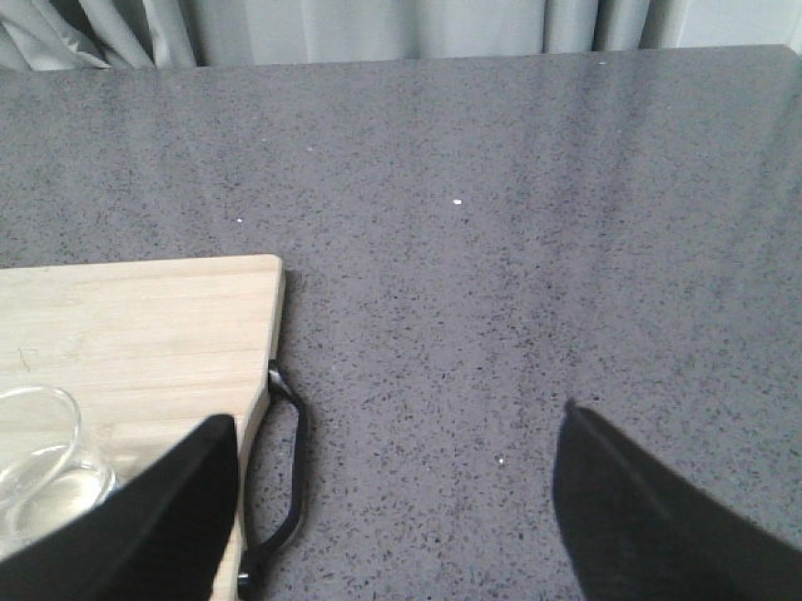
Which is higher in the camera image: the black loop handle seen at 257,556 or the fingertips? the fingertips
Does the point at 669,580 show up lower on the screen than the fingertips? yes
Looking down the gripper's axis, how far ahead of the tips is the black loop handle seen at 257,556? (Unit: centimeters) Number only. 9.2
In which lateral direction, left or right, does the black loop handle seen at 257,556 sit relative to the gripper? left
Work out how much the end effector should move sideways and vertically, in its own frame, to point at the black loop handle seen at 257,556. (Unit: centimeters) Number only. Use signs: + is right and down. -5.7, 11.3
